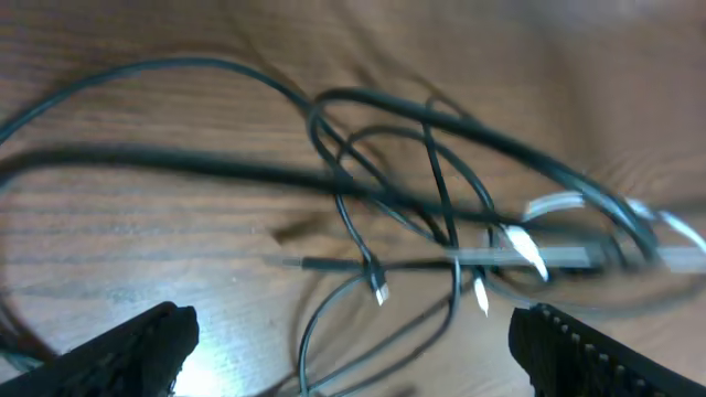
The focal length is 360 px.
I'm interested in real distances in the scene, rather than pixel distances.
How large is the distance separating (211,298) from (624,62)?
1.849 ft

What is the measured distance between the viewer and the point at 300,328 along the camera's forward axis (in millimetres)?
241

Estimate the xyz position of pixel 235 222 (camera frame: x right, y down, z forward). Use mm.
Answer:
(-72, 14, 215)

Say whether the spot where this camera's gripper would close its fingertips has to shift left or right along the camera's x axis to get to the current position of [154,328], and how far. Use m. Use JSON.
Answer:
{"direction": "left", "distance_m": 0.043}

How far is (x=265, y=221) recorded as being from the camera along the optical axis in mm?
224

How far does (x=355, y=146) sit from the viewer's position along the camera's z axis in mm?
256

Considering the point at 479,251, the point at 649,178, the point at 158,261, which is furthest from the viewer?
the point at 649,178

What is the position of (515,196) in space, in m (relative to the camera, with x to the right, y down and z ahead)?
(0.160, -0.002, 0.357)

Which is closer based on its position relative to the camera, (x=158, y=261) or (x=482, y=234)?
(x=158, y=261)

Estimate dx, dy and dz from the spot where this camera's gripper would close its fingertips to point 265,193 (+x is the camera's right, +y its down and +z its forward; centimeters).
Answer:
(-5.5, -3.7, 12.8)

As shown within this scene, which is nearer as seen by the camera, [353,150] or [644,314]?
[353,150]

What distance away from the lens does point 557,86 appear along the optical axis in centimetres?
38.8

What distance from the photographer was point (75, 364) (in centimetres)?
6.3

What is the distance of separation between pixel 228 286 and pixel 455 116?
22.3 cm

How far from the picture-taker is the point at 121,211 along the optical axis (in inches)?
7.24

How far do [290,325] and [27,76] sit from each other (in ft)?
0.629

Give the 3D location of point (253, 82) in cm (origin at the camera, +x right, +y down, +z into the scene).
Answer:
(-6.2, -7.1, 21.6)

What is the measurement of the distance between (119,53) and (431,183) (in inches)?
8.87

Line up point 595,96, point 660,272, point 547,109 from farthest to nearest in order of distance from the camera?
point 660,272 > point 595,96 > point 547,109

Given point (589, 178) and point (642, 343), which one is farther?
point (642, 343)

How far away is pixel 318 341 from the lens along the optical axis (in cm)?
24.8

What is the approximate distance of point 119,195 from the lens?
18.3 centimetres

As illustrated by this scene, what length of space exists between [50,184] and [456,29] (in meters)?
0.300

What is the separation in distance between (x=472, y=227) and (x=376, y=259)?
0.353ft

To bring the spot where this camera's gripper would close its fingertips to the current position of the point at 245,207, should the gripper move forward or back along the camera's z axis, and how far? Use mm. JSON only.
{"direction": "forward", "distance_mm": 122}

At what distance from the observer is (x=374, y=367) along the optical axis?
0.275 metres

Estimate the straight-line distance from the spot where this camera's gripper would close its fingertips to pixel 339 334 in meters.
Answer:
0.174
